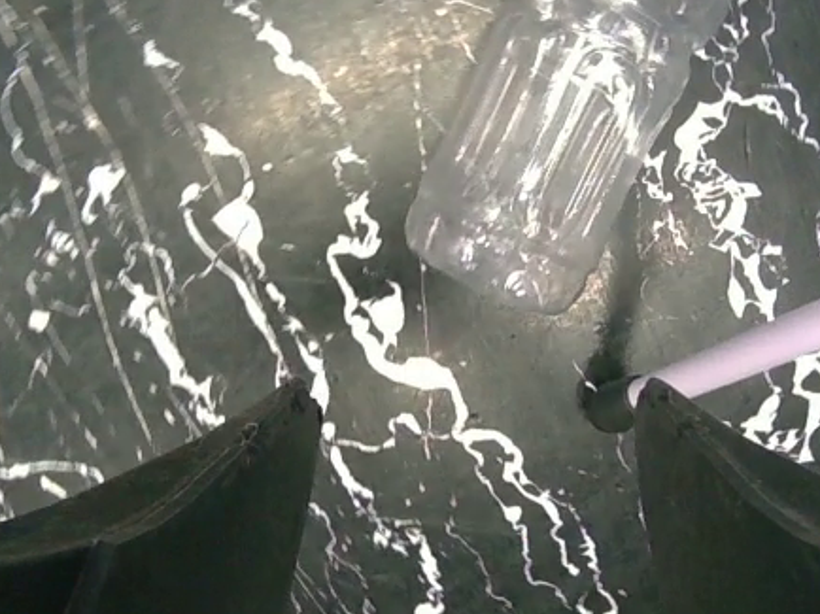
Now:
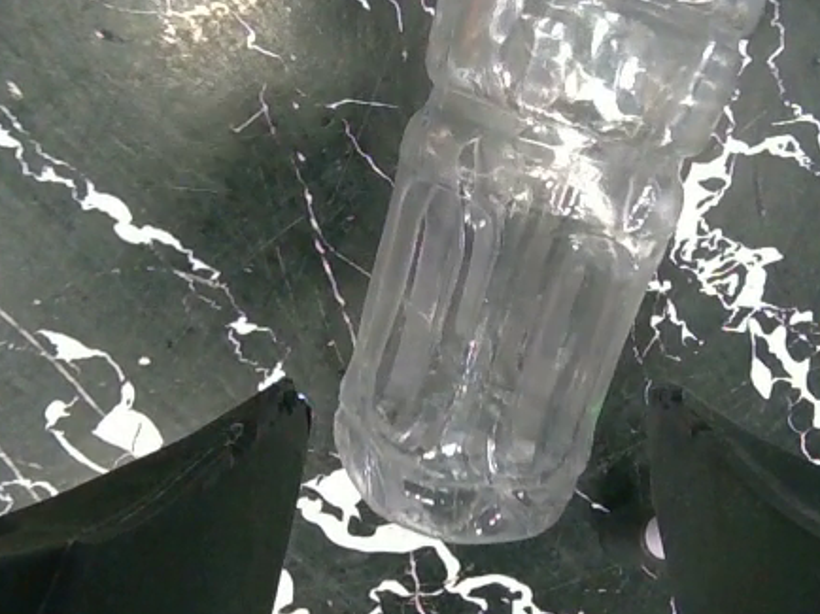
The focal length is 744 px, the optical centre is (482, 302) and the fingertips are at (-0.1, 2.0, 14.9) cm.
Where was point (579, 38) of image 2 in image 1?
out of view
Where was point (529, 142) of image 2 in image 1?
out of view
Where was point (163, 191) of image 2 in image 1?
[316, 45]
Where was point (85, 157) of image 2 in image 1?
[271, 3]
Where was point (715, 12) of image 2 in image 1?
out of view
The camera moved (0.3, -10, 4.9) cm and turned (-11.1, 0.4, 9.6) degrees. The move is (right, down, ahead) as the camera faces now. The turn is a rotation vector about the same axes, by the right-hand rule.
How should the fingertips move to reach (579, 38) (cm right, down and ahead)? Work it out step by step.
Same point in image 1: out of view, so can't triangulate
Estimated depth ≈ 13.8 cm
Right of the camera = (x − centre x) × depth ÷ focal length = (579 − 482) × 13.8 ÷ 744 = 1.8 cm
Down from the camera = (y − centre y) × depth ÷ focal length = (38 − 302) × 13.8 ÷ 744 = -4.9 cm
From the fingertips = (right, down, depth) − fingertips = (1.8, -4.9, 13.8) − (-0.1, 2.0, 14.9) = (1.9, -6.9, -1.1) cm
If I closed now, would that point be between the fingertips? no
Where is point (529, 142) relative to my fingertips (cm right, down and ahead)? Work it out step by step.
Same point in image 1: out of view, so can't triangulate
Estimated depth ≈ 14.3 cm
Right of the camera = (x − centre x) × depth ÷ focal length = (529 − 482) × 14.3 ÷ 744 = 0.9 cm
Down from the camera = (y − centre y) × depth ÷ focal length = (142 − 302) × 14.3 ÷ 744 = -3.1 cm
From the fingertips = (right, down, depth) − fingertips = (0.9, -3.1, 14.3) − (-0.1, 2.0, 14.9) = (1.0, -5.1, -0.6) cm
If I closed now, would that point be between the fingertips? no
